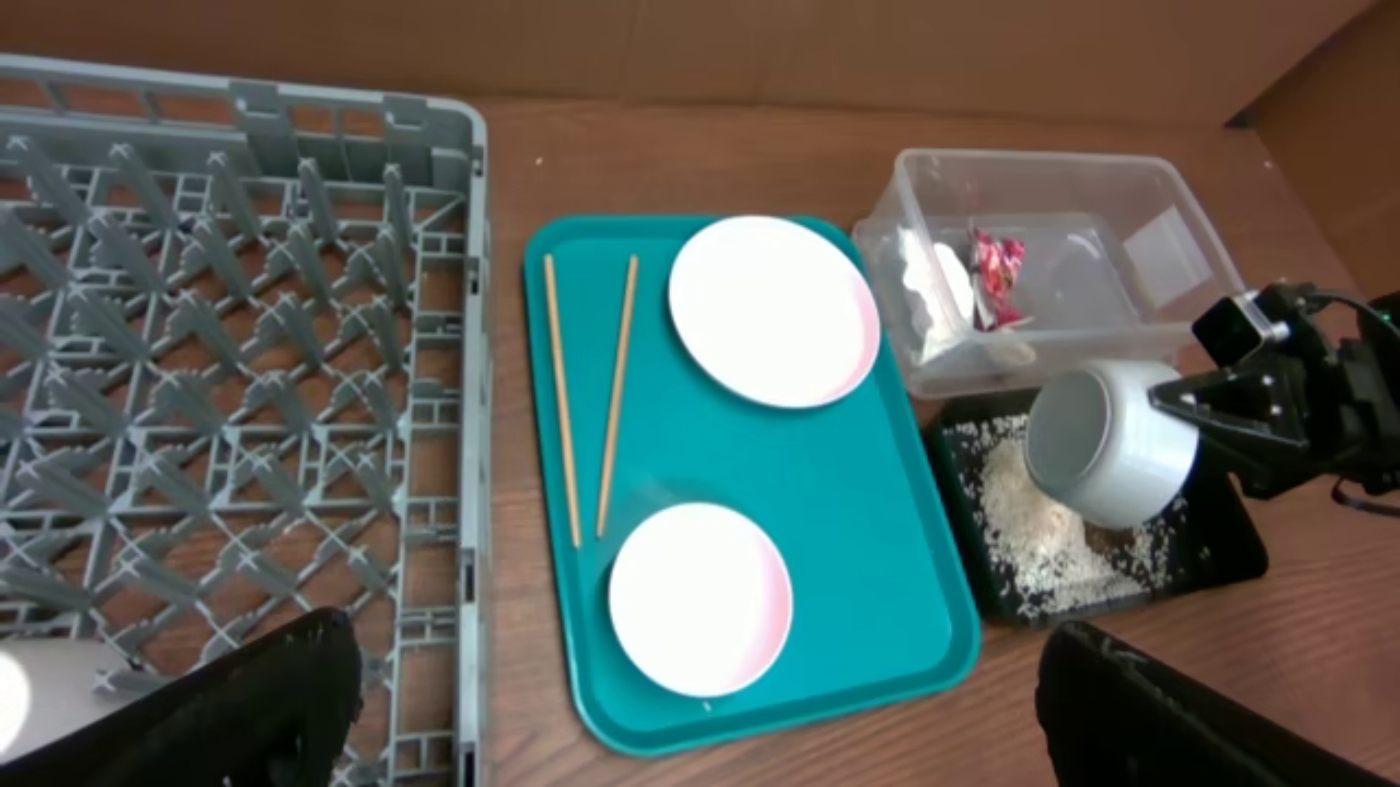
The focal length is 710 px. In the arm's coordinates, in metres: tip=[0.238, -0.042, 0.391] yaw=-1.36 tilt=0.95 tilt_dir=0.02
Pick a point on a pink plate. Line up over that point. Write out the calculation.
Pink plate: pixel (696, 586)
Spot straight below the gripper: (533, 728)
Gap right in the image ≈ 0.096 m
Gap up in the image ≈ 0.088 m
Image right, in the arm's axes = (cos(yaw), sin(yaw)) = (cos(-1.36), sin(-1.36)) = (0.209, -0.978)
Image up, in the arm's axes = (-sin(yaw), cos(yaw)) = (0.978, 0.209)
Move = gap right · image right + gap up · image up = 0.096 · (0.209, -0.978) + 0.088 · (0.978, 0.209) = (0.106, -0.075) m
Target = tip + move = (0.238, -0.042) + (0.106, -0.075) = (0.344, -0.117) m
Distance to move = √(0.106² + (-0.075)²) = 0.130 m
Lined up before the move (within 0.02 m)? 0.130 ≥ 0.02, so no
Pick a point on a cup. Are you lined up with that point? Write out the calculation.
Cup: pixel (1110, 449)
Spot straight below the gripper: (533, 728)
Gap right in the image ≈ 0.321 m
Gap up in the image ≈ 0.155 m
Image right, in the arm's axes = (cos(yaw), sin(yaw)) = (cos(-1.36), sin(-1.36)) = (0.209, -0.978)
Image up, in the arm's axes = (-sin(yaw), cos(yaw)) = (0.978, 0.209)
Move = gap right · image right + gap up · image up = 0.321 · (0.209, -0.978) + 0.155 · (0.978, 0.209) = (0.219, -0.282) m
Target = tip + move = (0.238, -0.042) + (0.219, -0.282) = (0.457, -0.324) m
Distance to move = √(0.219² + (-0.282)²) = 0.357 m
Lined up (within 0.02 m)? 0.357 ≥ 0.02, so no
